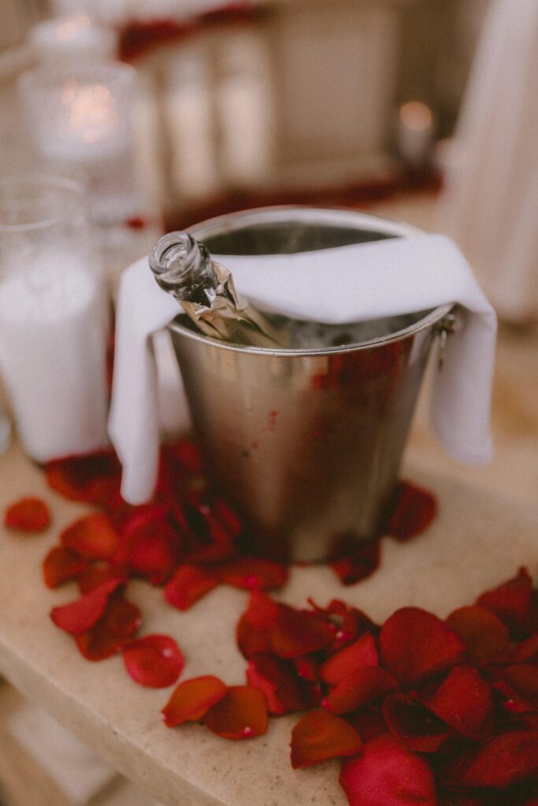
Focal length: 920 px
Input: From this vantage point, how far off is the white cloth napkin @ 322,302? Tell me briefly.
Output: The distance between the lens and the white cloth napkin @ 322,302 is 61 centimetres.
Input: I'd like the distance from the camera to the glass candle holder @ 87,131. Tell me briefly.
Output: In camera coordinates, the glass candle holder @ 87,131 has a depth of 91 centimetres.
Input: What's the range from the camera to the stainless steel ice bucket @ 303,401? Tell me briefly.
Output: The distance from the camera to the stainless steel ice bucket @ 303,401 is 61 centimetres.
Input: Range to point 90,524? Tell me briefly.
Output: Measured from the camera, point 90,524 is 73 centimetres away.
Input: From this vantage point, how far off is point 91,685? Tell me briefly.
Output: The distance between the lens and point 91,685 is 64 centimetres.
Input: does point 479,397 sit further than 40 centimetres away from the lens
(Y/N)
Output: Y
